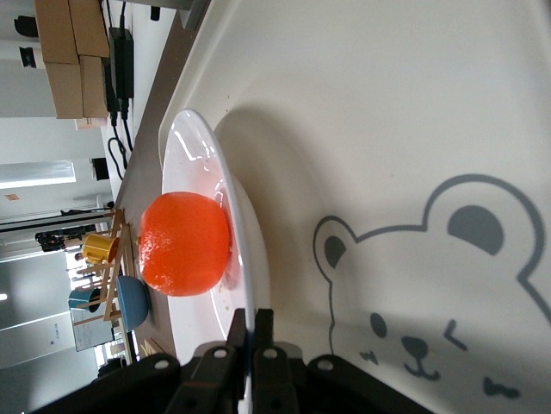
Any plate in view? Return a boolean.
True
